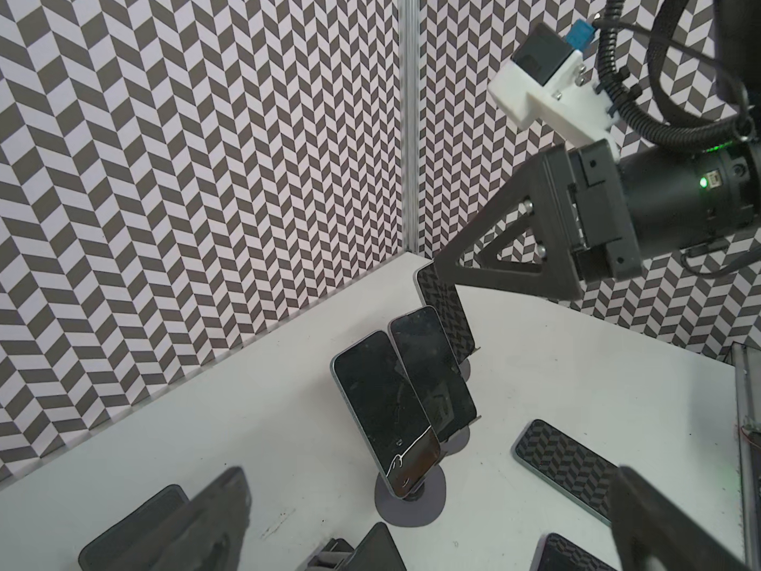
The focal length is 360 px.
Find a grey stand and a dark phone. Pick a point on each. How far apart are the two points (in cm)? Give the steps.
Grey stand: pixel (413, 511), depth ~ 40.5 cm
Dark phone: pixel (546, 450), depth ~ 45.9 cm
Offset across the image ~ 17.1 cm
Depth offset = 45.9 - 40.5 = 5.4 cm
Total distance = sqrt(offset across the image**2 + depth offset**2) = sqrt(17.1**2 + 5.4**2) = 17.9 cm
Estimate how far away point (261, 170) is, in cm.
60.5
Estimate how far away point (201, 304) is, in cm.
58.5
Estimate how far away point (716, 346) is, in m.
0.67
